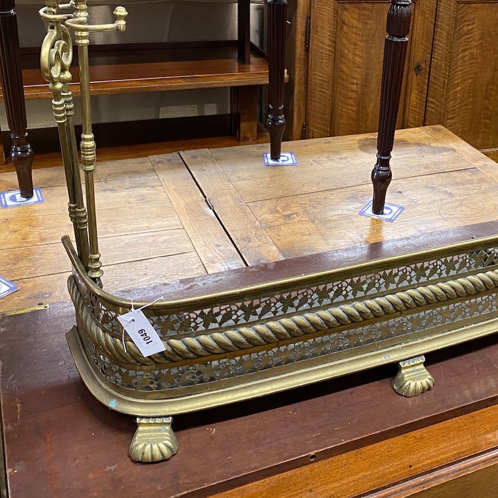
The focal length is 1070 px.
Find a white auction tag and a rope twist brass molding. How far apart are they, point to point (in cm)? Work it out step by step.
White auction tag: pixel (141, 332), depth ~ 156.0 cm
Rope twist brass molding: pixel (325, 316), depth ~ 168.1 cm
Difference in the image plane ~ 26.6 cm
Depth difference = 168.1 - 156.0 = 12.1 cm
Total distance = sqrt(difference in the image plane**2 + depth difference**2) = sqrt(26.6**2 + 12.1**2) = 29.2 cm
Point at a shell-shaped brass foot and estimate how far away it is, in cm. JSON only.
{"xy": [153, 440], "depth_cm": 159.9}
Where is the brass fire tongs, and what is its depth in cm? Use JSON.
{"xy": [61, 84], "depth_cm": 151.5}
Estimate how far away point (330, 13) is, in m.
3.220
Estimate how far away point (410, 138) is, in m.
3.001
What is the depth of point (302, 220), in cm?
241.5
